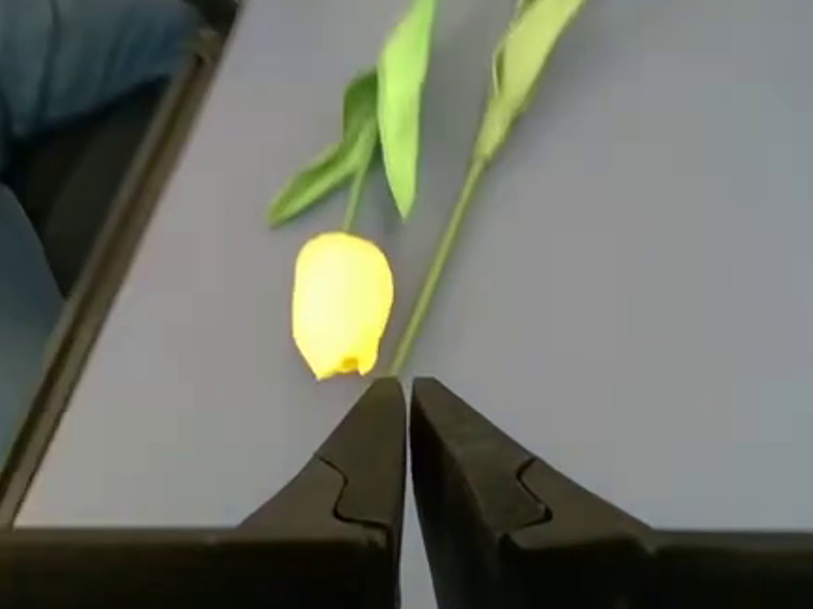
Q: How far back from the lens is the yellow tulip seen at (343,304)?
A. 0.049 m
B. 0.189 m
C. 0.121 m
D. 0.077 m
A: B
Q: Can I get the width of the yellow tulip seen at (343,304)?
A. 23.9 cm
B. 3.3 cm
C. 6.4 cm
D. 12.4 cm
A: B
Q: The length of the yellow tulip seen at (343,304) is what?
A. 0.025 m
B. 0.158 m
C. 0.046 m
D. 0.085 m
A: C
